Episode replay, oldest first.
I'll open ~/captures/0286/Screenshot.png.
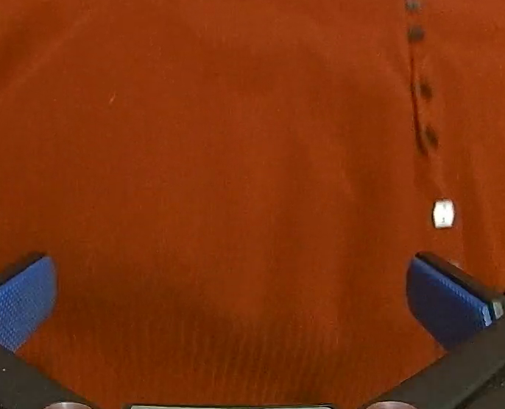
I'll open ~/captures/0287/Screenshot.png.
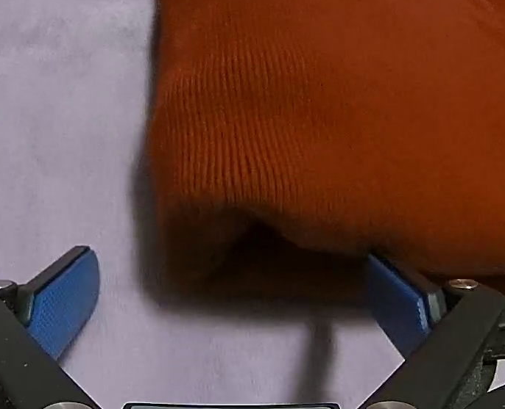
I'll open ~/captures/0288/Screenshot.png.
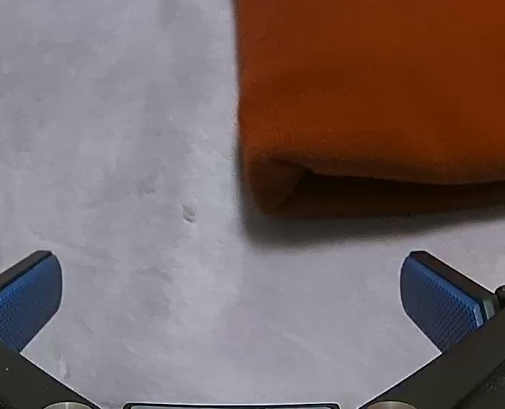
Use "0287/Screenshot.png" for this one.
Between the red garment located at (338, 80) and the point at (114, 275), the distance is 8.8cm.
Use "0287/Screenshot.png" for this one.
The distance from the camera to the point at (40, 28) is 19.5cm.
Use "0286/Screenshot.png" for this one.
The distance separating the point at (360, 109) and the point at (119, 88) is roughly 11.8cm.
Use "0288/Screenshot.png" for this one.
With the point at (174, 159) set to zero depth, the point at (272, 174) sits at -4.9cm.
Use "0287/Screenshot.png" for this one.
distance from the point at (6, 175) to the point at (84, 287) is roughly 5.4cm
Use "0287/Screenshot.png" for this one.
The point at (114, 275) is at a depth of 16.0cm.
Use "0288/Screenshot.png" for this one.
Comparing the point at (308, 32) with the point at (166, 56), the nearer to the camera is the point at (308, 32).
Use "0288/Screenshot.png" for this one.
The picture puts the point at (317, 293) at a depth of 25.6cm.
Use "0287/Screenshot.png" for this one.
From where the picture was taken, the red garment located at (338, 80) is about 16.1cm away.
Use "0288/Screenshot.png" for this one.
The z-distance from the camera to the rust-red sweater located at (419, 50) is 25.5cm.
